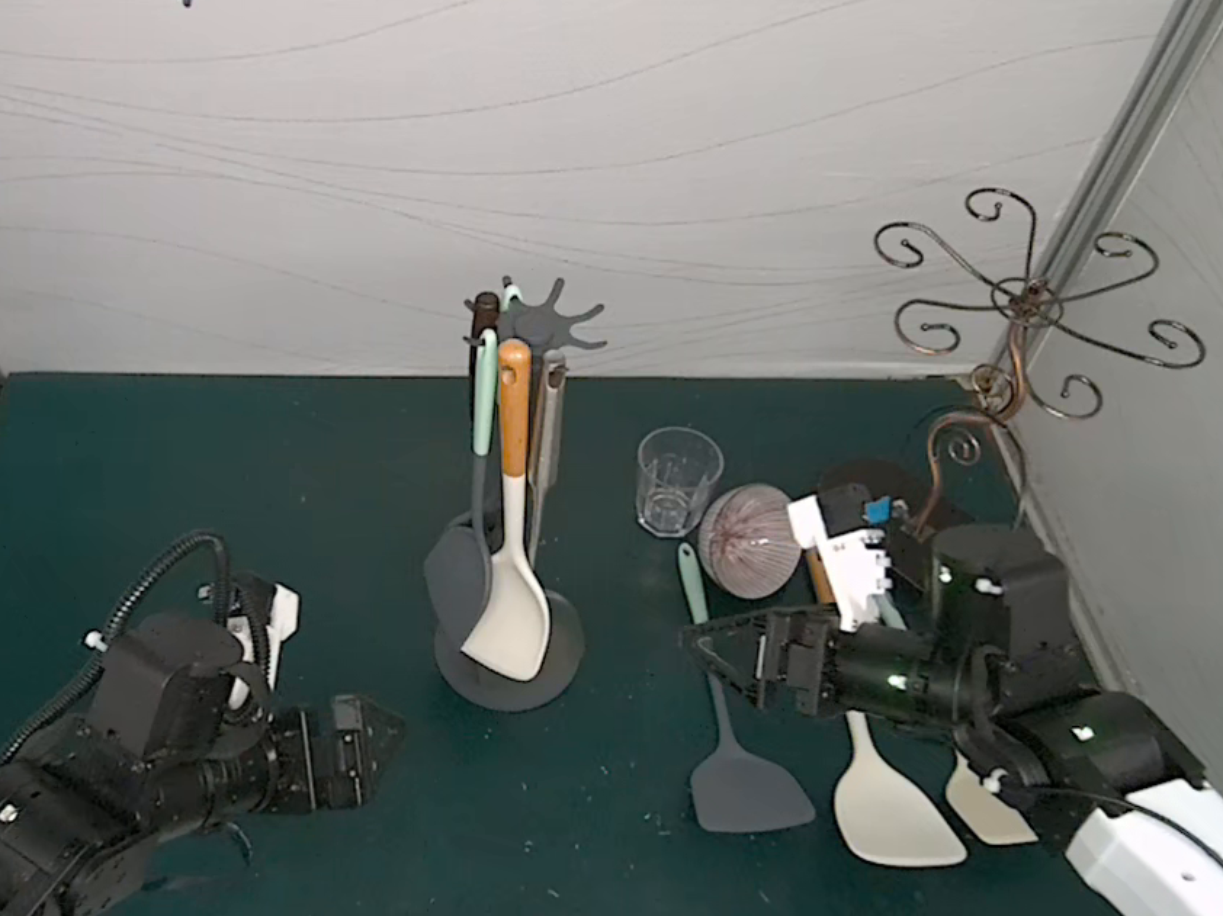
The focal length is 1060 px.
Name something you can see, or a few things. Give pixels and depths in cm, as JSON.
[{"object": "steel turner metal handle", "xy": [549, 385], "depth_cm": 70.6}, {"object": "clear drinking glass", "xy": [679, 463], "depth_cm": 110.4}, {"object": "bronze scroll hook stand", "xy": [1008, 285], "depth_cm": 86.7}, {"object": "grey utensil rack stand", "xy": [543, 325], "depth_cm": 71.5}]
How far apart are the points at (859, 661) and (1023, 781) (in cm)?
12.6
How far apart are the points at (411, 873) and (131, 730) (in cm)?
40.8
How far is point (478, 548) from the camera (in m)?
0.862
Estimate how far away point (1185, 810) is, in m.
0.509
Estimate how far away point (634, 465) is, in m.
1.063
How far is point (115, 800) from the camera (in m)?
0.537
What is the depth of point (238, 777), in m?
0.609
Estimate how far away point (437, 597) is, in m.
0.936
